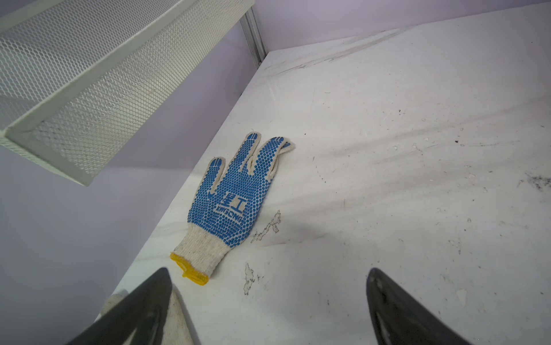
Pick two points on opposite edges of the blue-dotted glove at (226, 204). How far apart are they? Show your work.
Real size ≈ 20.3 cm
Endpoints: (188, 278), (260, 138)
Size in pixels = √((260 − 188)² + (278 − 138)²) = 157 px
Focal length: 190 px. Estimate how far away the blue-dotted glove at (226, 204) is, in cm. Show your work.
Distance = focal length × real size ÷ size in pixels = 190 × 20.3 ÷ 157 = 24.6 cm
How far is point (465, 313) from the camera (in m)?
0.140
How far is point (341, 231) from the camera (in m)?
0.200
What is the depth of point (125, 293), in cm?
24.3
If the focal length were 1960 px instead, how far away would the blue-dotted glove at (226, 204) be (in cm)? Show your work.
Distance = focal length × real size ÷ size in pixels = 1960 × 20.3 ÷ 157 = 253.4 cm
